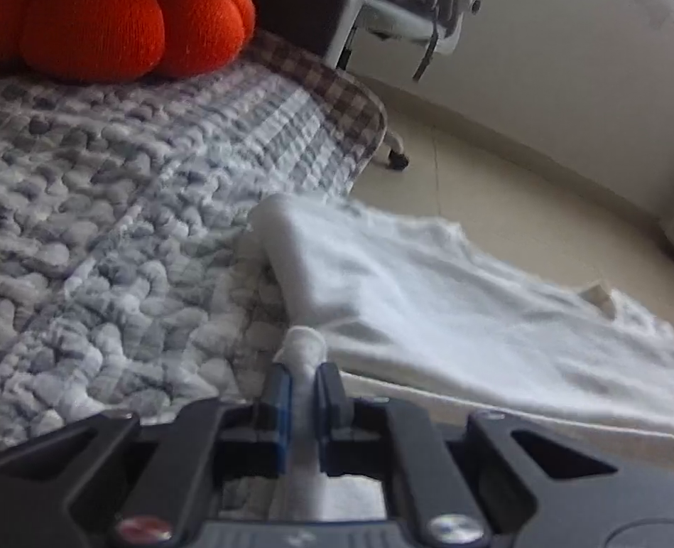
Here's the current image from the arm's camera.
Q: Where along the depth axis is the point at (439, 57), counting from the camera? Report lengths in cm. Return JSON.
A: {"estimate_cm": 204.5}
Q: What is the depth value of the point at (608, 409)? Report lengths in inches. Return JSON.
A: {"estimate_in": 9.6}
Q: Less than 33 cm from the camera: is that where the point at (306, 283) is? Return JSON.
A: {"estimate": true}
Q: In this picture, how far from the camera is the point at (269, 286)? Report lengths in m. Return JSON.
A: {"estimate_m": 0.252}
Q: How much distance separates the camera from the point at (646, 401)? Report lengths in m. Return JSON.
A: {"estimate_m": 0.270}
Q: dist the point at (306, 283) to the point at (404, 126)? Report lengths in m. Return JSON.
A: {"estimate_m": 1.903}
